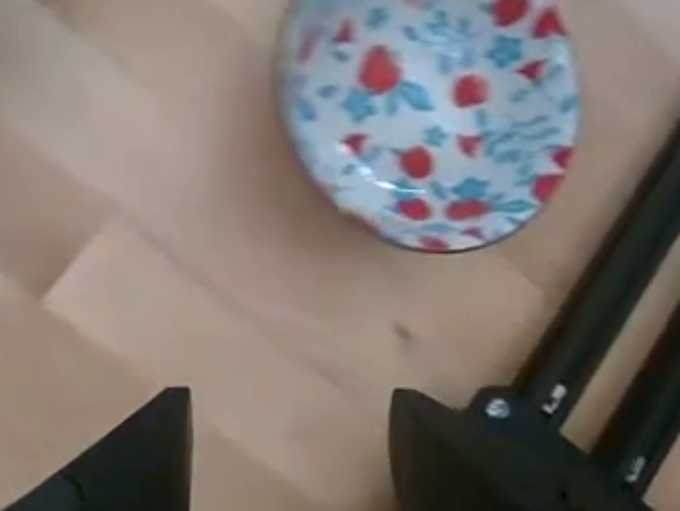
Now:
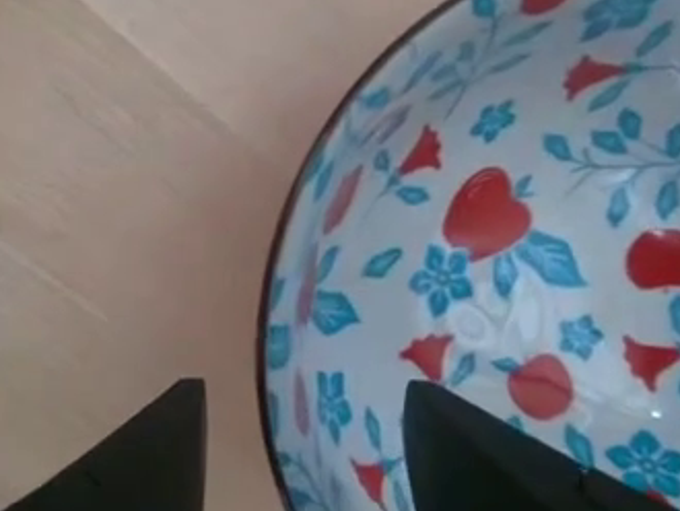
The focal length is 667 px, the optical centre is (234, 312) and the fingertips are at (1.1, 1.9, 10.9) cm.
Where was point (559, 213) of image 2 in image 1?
[416, 70]
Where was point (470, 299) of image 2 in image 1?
[375, 115]
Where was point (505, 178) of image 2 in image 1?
[387, 50]
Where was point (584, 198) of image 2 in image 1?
[427, 61]
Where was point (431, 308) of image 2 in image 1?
[355, 118]
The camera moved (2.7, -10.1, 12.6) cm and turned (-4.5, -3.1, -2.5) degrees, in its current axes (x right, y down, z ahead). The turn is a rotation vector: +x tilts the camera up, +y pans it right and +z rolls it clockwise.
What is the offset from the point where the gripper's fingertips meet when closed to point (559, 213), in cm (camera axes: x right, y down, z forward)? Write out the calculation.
Same point in image 1: (416, 70)
Lens distortion: small
Without the rotation = (416, 70) rotated by (4.5, 3.1, 2.5) degrees = (474, 14)
Disparity in y = 14 - 213 = -199 px
Pixels from centre = 14 - 312 = -298 px
Depth = (focal length * move down - pixels from centre * move ahead) / disparity = (667 * (-10.1) - (-298) * 12.6) / (-199) = (-6736.7 - (-3754.8)) / (-199) = -2981.9 / (-199) = 15.0 cm
Right of the camera = (x - centre x) * depth / focal length = (559 - 234) * 15.0 / 667 = 7.3 cm
Down from the camera = (y - centre y) * depth / focal length = (213 - 312) * 15.0 / 667 = -2.2 cm
Offset = (right, down, depth) - fingertips = (7.3, -2.2, 15.0) - (1.1, 1.9, 10.9) = (6.2, -4.1, 4.1) cm
Between the fingers? no
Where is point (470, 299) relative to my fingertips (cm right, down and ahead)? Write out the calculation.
Same point in image 1: (375, 115)
Lens distortion: small
Without the rotation = (375, 115) rotated by (4.5, 3.1, 2.5) degrees = (428, 61)
Disparity in y = 61 - 299 = -238 px
Pixels from centre = 61 - 312 = -251 px
Depth = (focal length * move down - pixels from centre * move ahead) / disparity = (667 * (-10.1) - (-251) * 12.6) / (-238) = (-6736.7 - (-3162.6)) / (-238) = -3574.1 / (-238) = 15.0 cm
Right of the camera = (x - centre x) * depth / focal length = (470 - 234) * 15.0 / 667 = 5.3 cm
Down from the camera = (y - centre y) * depth / focal length = (299 - 312) * 15.0 / 667 = -0.3 cm
Offset = (right, down, depth) - fingertips = (5.3, -0.3, 15.0) - (1.1, 1.9, 10.9) = (4.2, -2.2, 4.1) cm
Between the fingers? no
